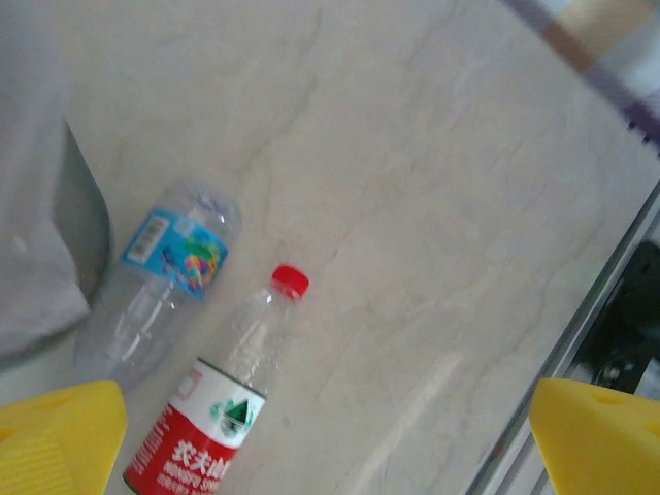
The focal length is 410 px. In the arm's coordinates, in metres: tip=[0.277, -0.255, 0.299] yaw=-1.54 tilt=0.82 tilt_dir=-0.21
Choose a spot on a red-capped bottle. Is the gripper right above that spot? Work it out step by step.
Red-capped bottle: pixel (191, 446)
Spot straight below the gripper: (252, 395)
Offset right in the image ≈ -0.040 m
Offset up in the image ≈ -0.032 m
Image right, in the arm's axes = (cos(yaw), sin(yaw)) = (cos(-1.54), sin(-1.54)) = (0.031, -1.000)
Image up, in the arm's axes = (-sin(yaw), cos(yaw)) = (1.000, 0.031)
Move = offset right × image right + offset up × image up = -0.040 × (0.031, -1.000) + (-0.032) × (1.000, 0.031) = (-0.033, 0.039) m
New position = tip + move = (0.277, -0.255) + (-0.033, 0.039) = (0.244, -0.216) m
Distance to move = √((-0.033)² + 0.039²) = 0.051 m
Lined up (within 0.02 m)? 0.051 ≥ 0.02, so no
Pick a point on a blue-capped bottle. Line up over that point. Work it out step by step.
Blue-capped bottle: pixel (159, 284)
Spot straight below the gripper: (252, 395)
Offset right in the image ≈ -0.072 m
Offset up in the image ≈ 0.078 m
Image right, in the arm's axes = (cos(yaw), sin(yaw)) = (cos(-1.54), sin(-1.54)) = (0.031, -1.000)
Image up, in the arm's axes = (-sin(yaw), cos(yaw)) = (1.000, 0.031)
Move = offset right × image right + offset up × image up = -0.072 × (0.031, -1.000) + 0.078 × (1.000, 0.031) = (0.076, 0.074) m
New position = tip + move = (0.277, -0.255) + (0.076, 0.074) = (0.353, -0.181) m
Distance to move = √(0.076² + 0.074²) = 0.106 m
Lined up to begin with (within 0.02 m)? 0.106 ≥ 0.02, so no
